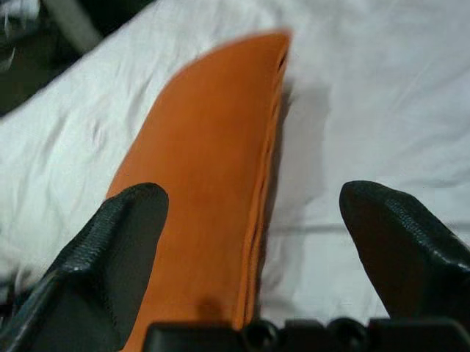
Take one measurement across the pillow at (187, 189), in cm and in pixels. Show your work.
Actual size ≈ 14.7 cm
Opposite edges: (114, 180), (265, 199)
Apparent size = √((265 − 114)² + (199 − 180)²) = 152 px
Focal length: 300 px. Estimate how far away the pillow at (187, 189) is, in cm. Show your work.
Depth = focal length × actual size / apparent size = 300 × 14.7 / 152 = 29.0 cm
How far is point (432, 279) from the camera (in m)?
0.062
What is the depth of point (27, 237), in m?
0.452
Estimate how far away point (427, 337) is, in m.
0.047
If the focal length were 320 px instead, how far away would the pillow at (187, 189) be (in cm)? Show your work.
Depth = focal length × actual size / apparent size = 320 × 14.7 / 152 = 30.9 cm
